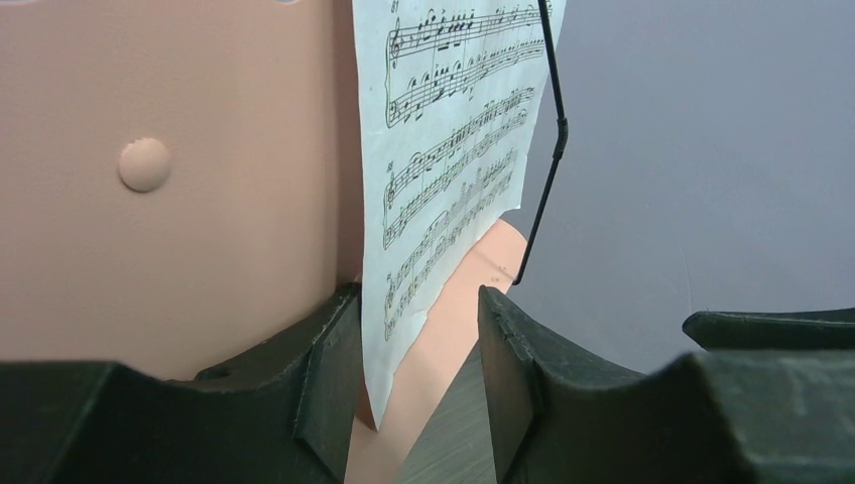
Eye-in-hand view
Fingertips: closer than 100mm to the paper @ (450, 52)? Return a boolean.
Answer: True
